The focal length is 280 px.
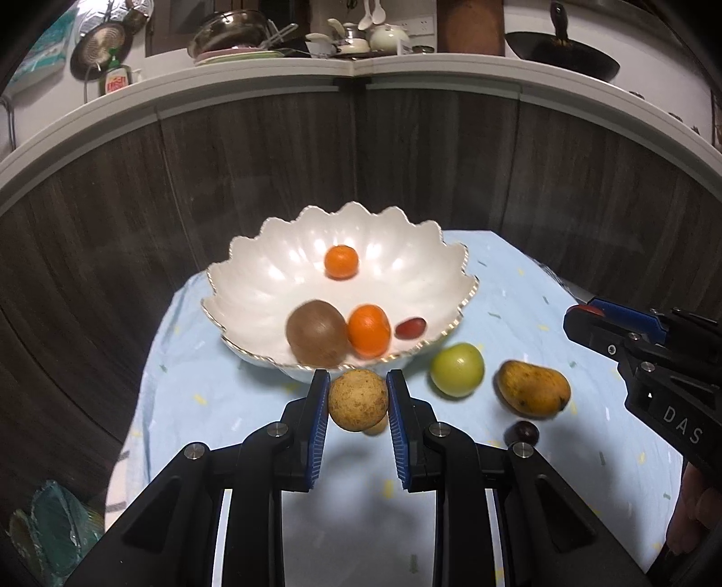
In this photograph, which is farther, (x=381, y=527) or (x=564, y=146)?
(x=564, y=146)

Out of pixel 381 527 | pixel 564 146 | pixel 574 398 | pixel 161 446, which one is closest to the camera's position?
pixel 381 527

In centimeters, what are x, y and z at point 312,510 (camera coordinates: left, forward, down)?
(3.3, 15.7, 14.5)

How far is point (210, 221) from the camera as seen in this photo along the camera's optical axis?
1.426ft

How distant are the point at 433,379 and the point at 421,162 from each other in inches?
18.77

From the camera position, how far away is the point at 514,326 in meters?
0.286

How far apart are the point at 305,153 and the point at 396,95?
9.23 inches

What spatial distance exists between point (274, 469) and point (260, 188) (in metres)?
0.529

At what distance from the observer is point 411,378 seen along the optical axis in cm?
24.6

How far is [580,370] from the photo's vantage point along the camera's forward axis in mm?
225

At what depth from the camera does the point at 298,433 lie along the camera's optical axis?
0.250 ft

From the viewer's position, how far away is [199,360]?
25.8cm

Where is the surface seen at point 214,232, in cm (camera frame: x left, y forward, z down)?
(26.5, 45.0, -13.8)

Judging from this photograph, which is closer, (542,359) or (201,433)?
(201,433)

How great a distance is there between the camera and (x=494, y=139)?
1.270 feet

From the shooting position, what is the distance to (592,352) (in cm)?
23.9

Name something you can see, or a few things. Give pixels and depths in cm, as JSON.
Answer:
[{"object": "matt pale-blue cloth", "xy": [519, 289], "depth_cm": 33.4}, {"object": "round tan fruit", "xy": [358, 400], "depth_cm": 10.4}, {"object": "scalloped bowl", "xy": [253, 289], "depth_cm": 31.9}]

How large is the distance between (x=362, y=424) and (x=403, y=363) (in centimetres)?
10.3
